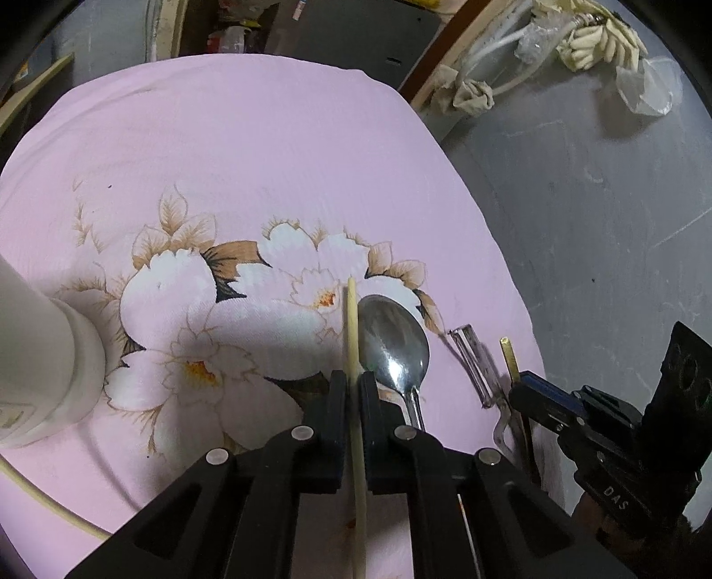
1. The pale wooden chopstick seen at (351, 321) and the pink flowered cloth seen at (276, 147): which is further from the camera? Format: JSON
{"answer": "pink flowered cloth"}
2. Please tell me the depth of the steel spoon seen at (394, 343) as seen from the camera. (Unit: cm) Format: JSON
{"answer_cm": 14.1}
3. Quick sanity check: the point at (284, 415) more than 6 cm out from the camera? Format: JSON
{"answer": true}
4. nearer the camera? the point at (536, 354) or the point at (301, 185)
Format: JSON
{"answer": "point at (301, 185)"}
